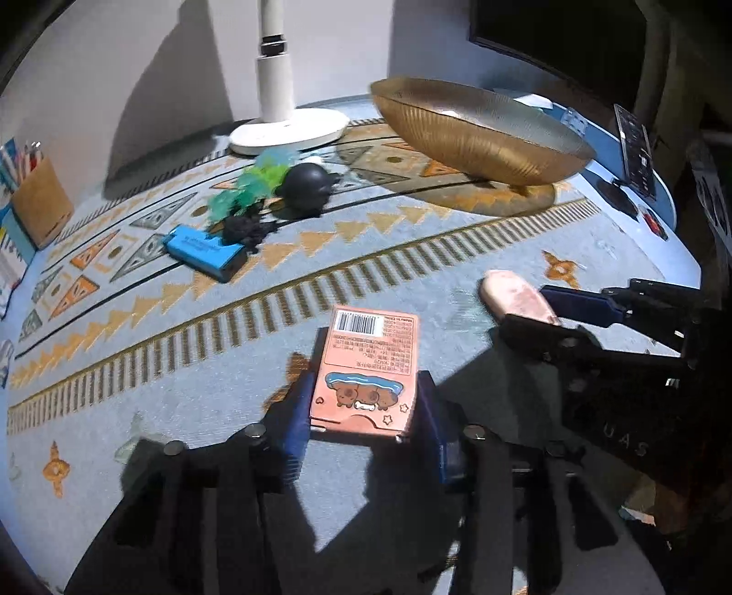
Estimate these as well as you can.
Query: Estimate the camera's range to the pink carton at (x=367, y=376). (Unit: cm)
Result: 10.8 centimetres
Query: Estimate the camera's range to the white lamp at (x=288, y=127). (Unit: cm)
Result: 29.6 centimetres
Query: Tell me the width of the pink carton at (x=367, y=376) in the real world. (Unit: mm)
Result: 38 millimetres
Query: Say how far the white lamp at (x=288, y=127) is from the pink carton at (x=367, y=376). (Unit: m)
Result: 0.330 metres
